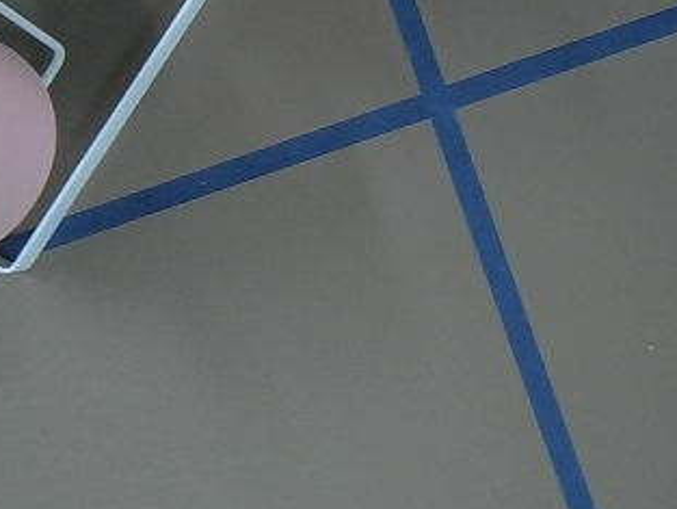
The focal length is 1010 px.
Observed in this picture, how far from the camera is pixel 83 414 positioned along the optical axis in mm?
398

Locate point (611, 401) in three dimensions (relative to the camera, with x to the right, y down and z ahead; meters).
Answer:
(0.103, 0.056, 0.377)

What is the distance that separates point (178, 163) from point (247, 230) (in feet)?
0.121

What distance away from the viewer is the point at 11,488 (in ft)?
1.319

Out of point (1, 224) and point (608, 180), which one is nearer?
point (1, 224)

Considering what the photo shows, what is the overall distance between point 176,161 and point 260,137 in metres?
0.033

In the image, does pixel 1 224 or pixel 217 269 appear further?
pixel 217 269

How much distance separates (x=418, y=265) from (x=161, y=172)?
10.4 centimetres

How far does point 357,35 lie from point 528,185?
0.087 m

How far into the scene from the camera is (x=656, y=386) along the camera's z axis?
0.375 m

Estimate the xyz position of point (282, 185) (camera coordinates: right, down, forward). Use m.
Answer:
(-0.021, -0.026, 0.387)

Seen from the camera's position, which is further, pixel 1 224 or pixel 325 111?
pixel 325 111

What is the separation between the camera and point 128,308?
1.295 feet

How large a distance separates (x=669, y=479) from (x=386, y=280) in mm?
131

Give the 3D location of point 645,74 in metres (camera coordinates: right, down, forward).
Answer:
(0.117, -0.068, 0.371)

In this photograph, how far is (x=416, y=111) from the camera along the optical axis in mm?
381

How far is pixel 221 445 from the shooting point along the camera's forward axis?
39.3 cm

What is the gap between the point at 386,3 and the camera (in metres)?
0.380

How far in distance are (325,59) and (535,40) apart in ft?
0.265

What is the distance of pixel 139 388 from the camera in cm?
39.5

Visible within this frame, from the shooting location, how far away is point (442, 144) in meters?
0.380
